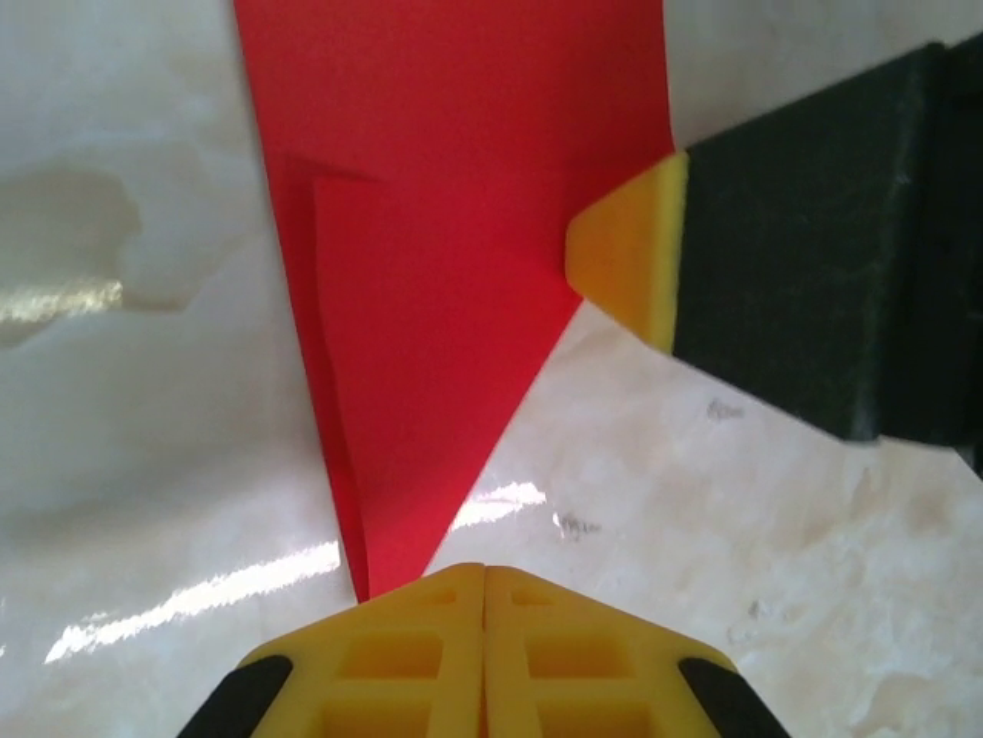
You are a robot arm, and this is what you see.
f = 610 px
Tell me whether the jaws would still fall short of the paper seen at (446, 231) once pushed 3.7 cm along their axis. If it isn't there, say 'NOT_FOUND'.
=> yes
